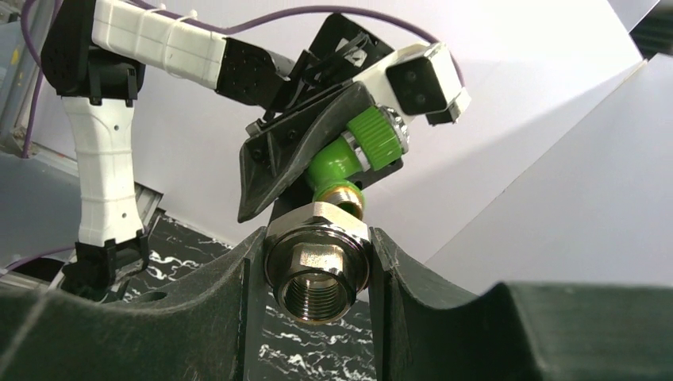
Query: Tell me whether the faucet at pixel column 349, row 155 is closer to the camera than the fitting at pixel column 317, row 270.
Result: no
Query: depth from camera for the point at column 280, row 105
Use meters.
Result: 0.327 meters
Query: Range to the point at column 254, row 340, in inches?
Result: 4.5 inches
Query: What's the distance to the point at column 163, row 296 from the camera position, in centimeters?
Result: 7.4 centimeters
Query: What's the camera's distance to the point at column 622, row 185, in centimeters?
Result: 72.4 centimeters
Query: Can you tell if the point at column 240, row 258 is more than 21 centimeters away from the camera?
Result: no
